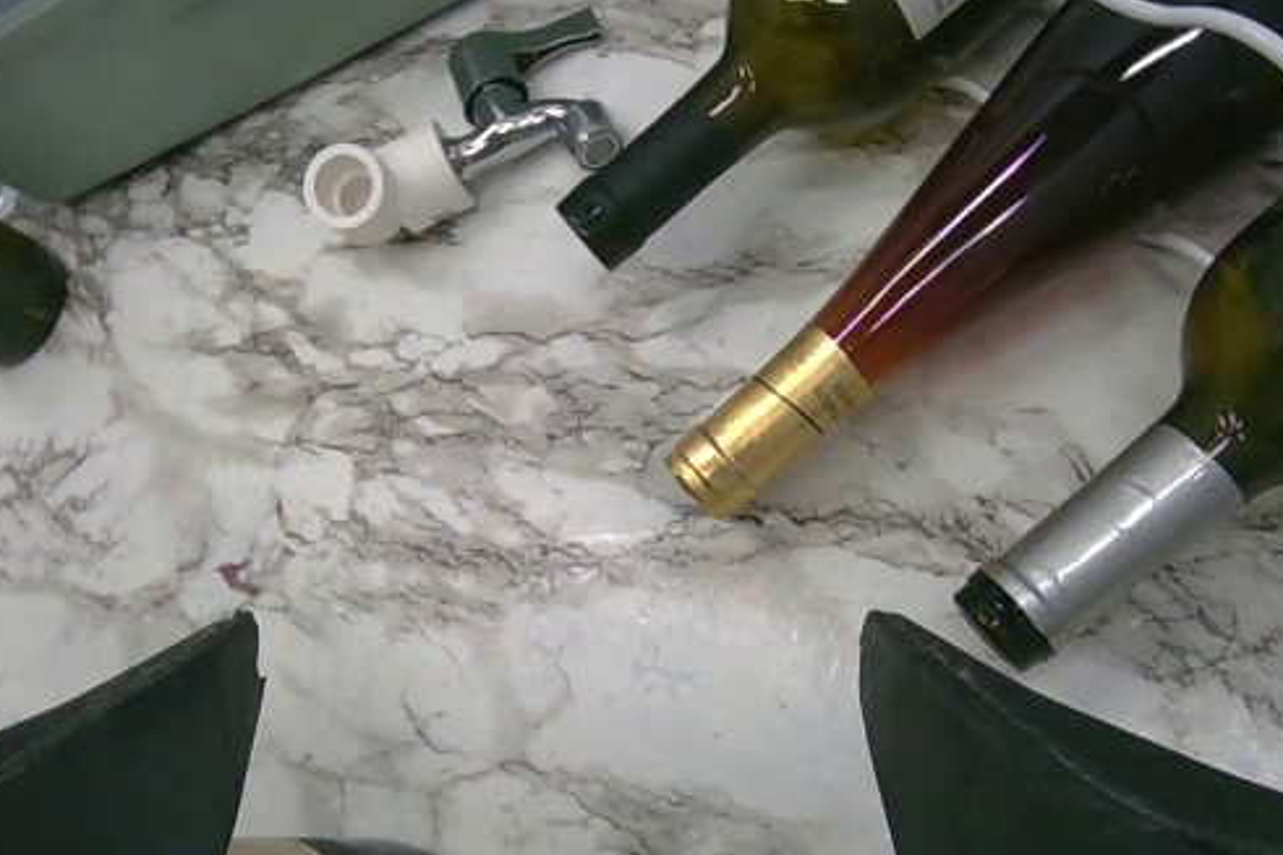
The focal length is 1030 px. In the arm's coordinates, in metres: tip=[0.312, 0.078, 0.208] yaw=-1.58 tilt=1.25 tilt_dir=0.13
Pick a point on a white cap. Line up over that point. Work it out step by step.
White cap: at (369, 197)
Going straight down, the gripper lands at: (826, 767)
Error right in the picture ≈ -0.152 m
Error up in the picture ≈ 0.227 m
Picture right, in the arm's axes = (cos(yaw), sin(yaw)) = (cos(-1.58), sin(-1.58)) = (-0.009, -1.000)
Picture up, in the arm's axes = (-sin(yaw), cos(yaw)) = (1.000, -0.009)
Move = error right × picture right + error up × picture up = -0.152 × (-0.009, -1.000) + 0.227 × (1.000, -0.009) = (0.228, 0.150) m
Target = tip + move = (0.312, 0.078) + (0.228, 0.150) = (0.540, 0.228) m
Length of the move = √(0.228² + 0.150²) = 0.273 m
Lined up to begin with (within 0.02 m)? 0.273 ≥ 0.02, so no
